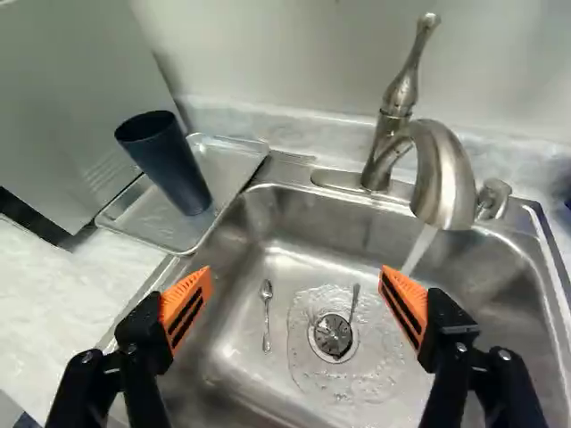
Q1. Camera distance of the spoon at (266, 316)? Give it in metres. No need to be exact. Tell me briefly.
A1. Seen from the camera, the spoon at (266, 316) lies at a depth of 0.51 m.

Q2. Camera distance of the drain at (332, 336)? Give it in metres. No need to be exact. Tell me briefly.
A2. Seen from the camera, the drain at (332, 336) lies at a depth of 0.49 m.

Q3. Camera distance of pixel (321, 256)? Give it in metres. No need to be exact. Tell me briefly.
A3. Seen from the camera, pixel (321, 256) lies at a depth of 0.56 m.

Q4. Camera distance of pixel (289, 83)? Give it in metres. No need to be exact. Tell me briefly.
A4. Seen from the camera, pixel (289, 83) lies at a depth of 0.44 m.

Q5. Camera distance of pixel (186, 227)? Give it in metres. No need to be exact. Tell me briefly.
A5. Seen from the camera, pixel (186, 227) lies at a depth of 0.40 m.

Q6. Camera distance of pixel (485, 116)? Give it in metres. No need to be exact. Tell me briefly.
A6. Seen from the camera, pixel (485, 116) lies at a depth of 0.37 m.

